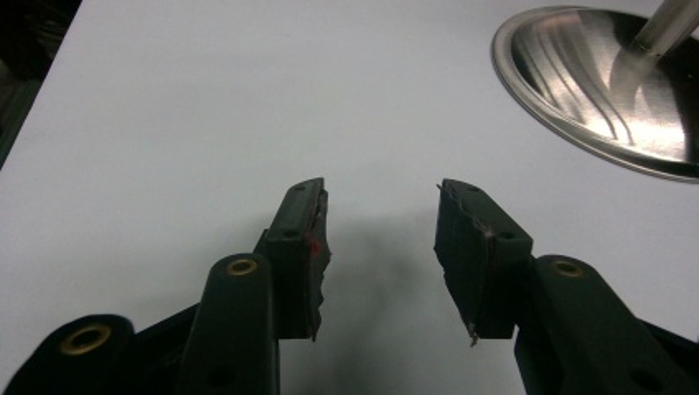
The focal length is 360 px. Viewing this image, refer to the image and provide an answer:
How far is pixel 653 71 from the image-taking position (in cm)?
18.5

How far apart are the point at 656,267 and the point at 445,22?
6.55 inches

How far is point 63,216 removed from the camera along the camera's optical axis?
124 millimetres

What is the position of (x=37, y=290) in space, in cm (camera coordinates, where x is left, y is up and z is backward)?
(9.6, -2.9, -10.9)

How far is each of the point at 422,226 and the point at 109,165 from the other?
123 mm

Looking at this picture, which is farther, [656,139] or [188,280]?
[656,139]

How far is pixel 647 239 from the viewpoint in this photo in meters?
0.13

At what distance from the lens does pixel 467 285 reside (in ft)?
0.25

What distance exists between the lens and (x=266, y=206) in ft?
0.43

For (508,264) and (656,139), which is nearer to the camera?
(508,264)

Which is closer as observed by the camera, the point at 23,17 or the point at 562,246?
the point at 562,246

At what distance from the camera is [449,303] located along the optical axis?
0.12 m

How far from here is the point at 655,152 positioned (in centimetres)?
15.7

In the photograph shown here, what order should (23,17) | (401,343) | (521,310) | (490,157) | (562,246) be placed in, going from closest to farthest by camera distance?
(521,310), (401,343), (562,246), (490,157), (23,17)

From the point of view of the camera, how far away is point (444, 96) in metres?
0.17

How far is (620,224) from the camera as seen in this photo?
13.7cm

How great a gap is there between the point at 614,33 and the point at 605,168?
0.347 feet

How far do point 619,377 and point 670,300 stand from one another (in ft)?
0.36

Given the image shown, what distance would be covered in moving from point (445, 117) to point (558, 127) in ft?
0.17

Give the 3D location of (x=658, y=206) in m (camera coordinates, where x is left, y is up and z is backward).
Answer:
(-0.125, -0.003, -0.144)

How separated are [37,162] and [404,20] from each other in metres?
0.20

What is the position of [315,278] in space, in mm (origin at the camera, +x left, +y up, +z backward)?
(7, -17, -76)

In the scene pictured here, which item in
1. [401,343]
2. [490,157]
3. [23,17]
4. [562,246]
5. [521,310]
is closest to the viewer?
[521,310]
